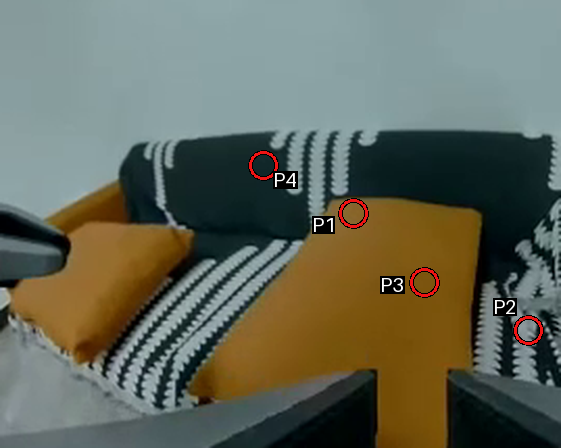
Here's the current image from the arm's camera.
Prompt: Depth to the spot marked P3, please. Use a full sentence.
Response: The spot marked P3 lies at roughly 436 millimetres from the camera.

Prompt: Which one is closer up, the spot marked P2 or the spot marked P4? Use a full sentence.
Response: Between the spot marked P2 and the spot marked P4, the lens is nearest to the spot marked P2.

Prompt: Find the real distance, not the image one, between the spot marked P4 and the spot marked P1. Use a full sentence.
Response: Measured in 3D, the distance from the spot marked P4 to the spot marked P1 is 359 millimetres.

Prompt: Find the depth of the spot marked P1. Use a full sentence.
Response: From where the picture was taken, the spot marked P1 is about 625 millimetres away.

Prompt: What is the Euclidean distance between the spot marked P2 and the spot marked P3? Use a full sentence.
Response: The distance separating the spot marked P2 and the spot marked P3 is roughly 215 millimetres.

